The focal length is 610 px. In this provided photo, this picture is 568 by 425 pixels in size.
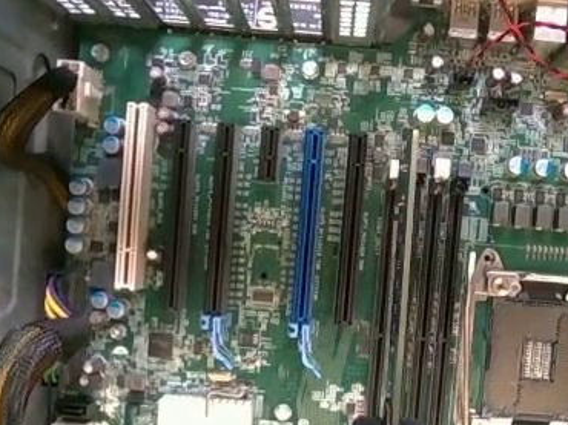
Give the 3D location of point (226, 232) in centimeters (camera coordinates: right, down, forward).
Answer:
(-2.6, 1.0, 28.1)

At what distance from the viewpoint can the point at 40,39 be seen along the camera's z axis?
27.9cm

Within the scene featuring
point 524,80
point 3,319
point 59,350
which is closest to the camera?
point 59,350

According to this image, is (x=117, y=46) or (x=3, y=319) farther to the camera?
(x=117, y=46)

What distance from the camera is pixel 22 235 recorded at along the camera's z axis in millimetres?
271

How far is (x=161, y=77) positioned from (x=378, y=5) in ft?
0.345

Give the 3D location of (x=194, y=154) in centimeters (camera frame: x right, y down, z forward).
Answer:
(-4.1, -2.7, 29.0)

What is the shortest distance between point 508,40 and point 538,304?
0.123 m

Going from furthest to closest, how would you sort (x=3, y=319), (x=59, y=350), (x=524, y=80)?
(x=524, y=80) > (x=3, y=319) > (x=59, y=350)

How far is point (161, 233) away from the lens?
292 millimetres

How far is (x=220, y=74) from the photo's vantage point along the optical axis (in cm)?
29.5

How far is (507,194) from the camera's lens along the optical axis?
281 millimetres

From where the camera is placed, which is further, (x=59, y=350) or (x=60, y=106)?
(x=60, y=106)

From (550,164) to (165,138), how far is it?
18.0 centimetres

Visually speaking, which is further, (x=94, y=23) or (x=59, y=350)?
(x=94, y=23)

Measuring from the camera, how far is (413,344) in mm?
279

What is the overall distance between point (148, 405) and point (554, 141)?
0.232m

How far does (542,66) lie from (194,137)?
167 millimetres

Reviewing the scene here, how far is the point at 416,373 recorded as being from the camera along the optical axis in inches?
10.99

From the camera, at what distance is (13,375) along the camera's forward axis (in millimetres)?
212

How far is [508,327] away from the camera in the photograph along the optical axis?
277 millimetres

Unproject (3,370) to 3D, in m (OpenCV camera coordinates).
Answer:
(-0.096, 0.055, 0.212)

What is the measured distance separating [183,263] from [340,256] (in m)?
0.073
